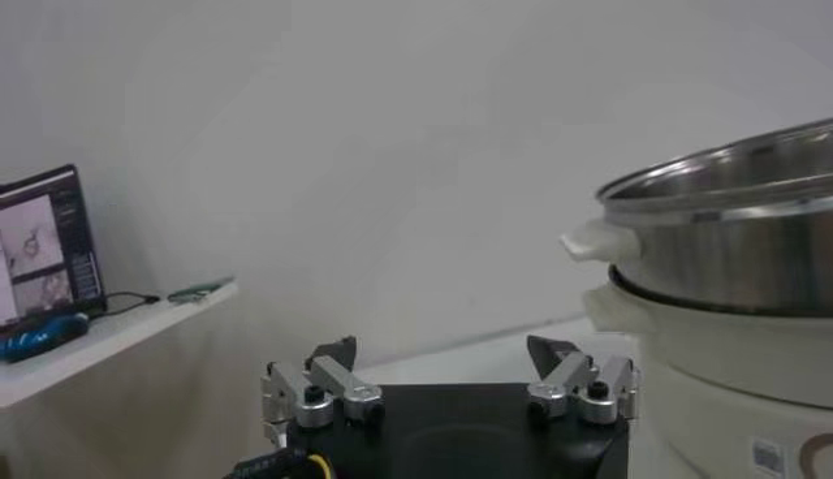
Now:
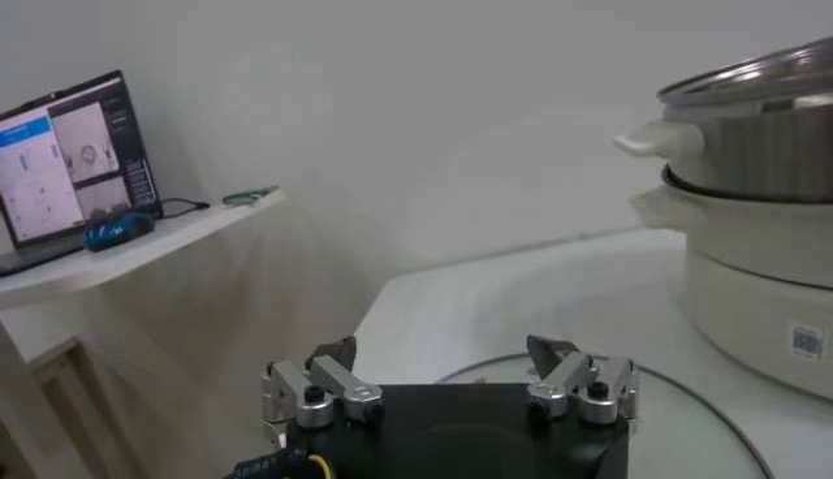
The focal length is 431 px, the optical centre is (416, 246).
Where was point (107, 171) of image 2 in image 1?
[50, 264]
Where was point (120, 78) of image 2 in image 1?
[73, 172]
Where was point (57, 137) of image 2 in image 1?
[1, 230]
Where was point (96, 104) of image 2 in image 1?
[45, 197]
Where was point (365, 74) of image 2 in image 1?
[323, 167]
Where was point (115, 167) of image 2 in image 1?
[59, 260]
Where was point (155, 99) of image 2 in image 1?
[110, 191]
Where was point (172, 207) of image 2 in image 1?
[118, 302]
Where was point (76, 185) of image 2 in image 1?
[14, 280]
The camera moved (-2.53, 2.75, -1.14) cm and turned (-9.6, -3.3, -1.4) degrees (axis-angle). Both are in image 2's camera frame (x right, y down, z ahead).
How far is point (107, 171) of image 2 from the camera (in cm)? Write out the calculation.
In image 1: (50, 264)
Lens distortion: small
With the camera's turn undone = (50, 264) rotated by (9.6, 3.3, 1.4) degrees = (88, 184)
Parallax in x = 88 - 107 = -19 px
Pixels from centre = 88 - 416 = -328 px
Depth = (focal length * move right - pixels from centre * move ahead) / parallax = (431 * (-2.53) - (-328) * (-1.14)) / (-19) = (-1090.43 - 373.92) / (-19) = -1464.35 / (-19) = 77.1 cm
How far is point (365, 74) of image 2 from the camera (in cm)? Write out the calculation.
In image 1: (323, 167)
Lens distortion: small
With the camera's turn undone = (323, 167) rotated by (9.6, 3.3, 1.4) degrees = (348, 88)
Parallax in x = 348 - 365 = -17 px
Pixels from centre = 348 - 416 = -68 px
Depth = (focal length * move right - pixels from centre * move ahead) / parallax = (431 * (-2.53) - (-68) * (-1.14)) / (-17) = (-1090.43 - 77.52) / (-17) = -1167.95 / (-17) = 68.7 cm
